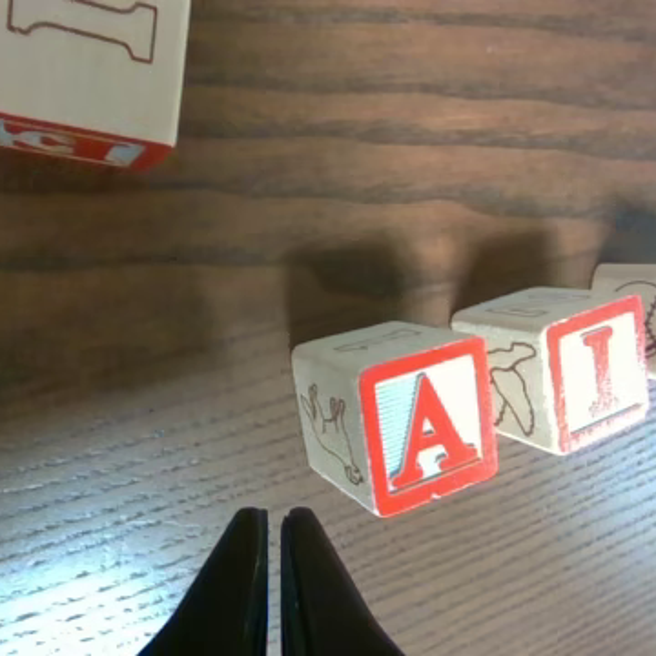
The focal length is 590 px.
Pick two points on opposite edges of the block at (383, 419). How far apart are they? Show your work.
Actual size ≈ 4.0 cm
Edge pixels: (302, 432), (490, 403)
Apparent size = √((490 - 302)² + (432 - 403)²) = 190 px
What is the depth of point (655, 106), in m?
0.17
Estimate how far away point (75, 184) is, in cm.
11.2
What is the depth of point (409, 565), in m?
0.15
